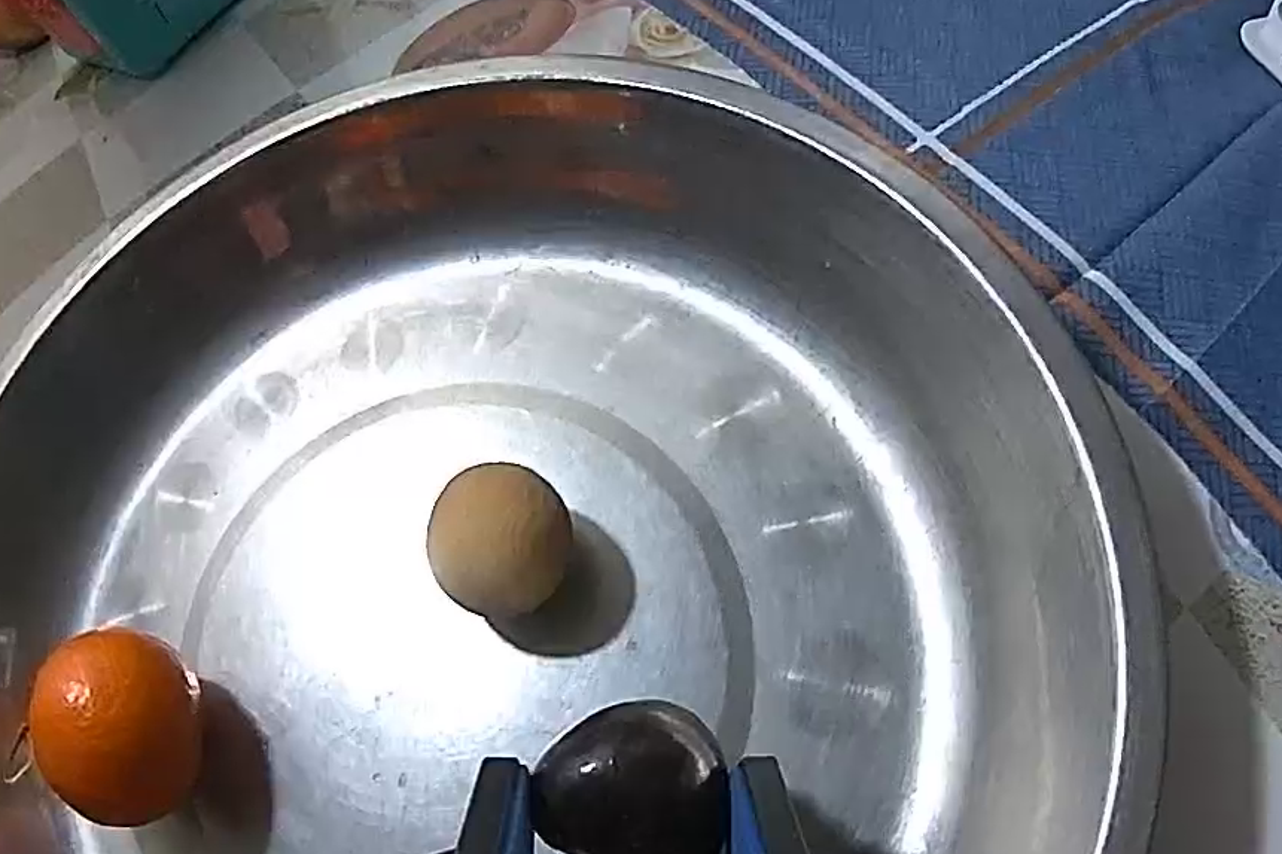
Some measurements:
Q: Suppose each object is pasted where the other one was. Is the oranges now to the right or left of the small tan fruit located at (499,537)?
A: right
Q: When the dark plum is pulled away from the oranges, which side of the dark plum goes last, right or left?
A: left
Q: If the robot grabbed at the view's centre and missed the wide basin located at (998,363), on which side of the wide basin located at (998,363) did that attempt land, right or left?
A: left
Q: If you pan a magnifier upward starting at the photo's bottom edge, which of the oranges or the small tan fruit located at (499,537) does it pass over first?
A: the oranges
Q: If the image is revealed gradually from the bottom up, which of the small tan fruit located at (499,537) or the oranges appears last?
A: the small tan fruit
